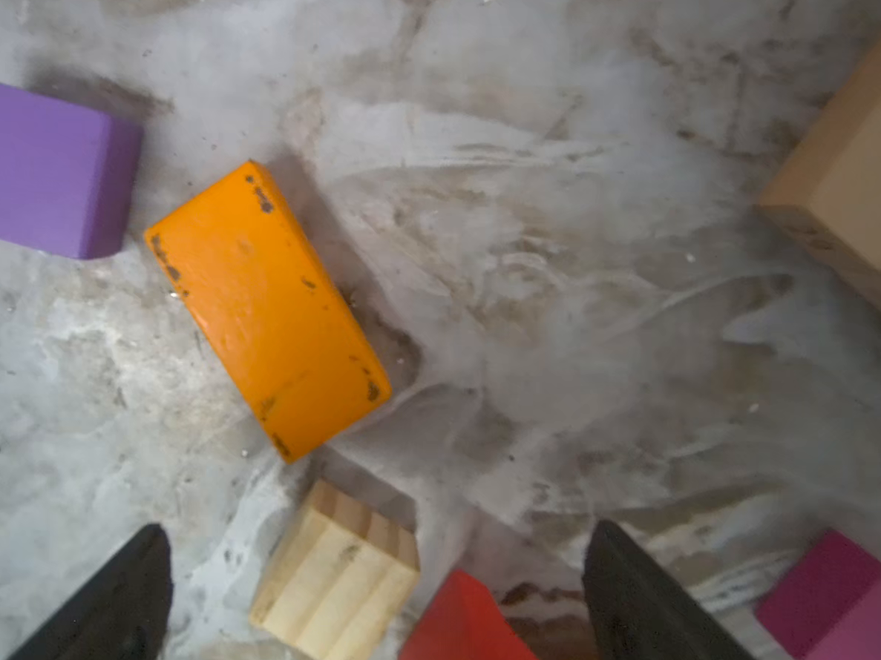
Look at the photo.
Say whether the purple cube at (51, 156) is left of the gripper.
Yes
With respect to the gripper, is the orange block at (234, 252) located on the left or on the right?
Left
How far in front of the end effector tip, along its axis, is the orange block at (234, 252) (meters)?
0.036 m
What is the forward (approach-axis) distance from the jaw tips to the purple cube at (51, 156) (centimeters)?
4.2 cm
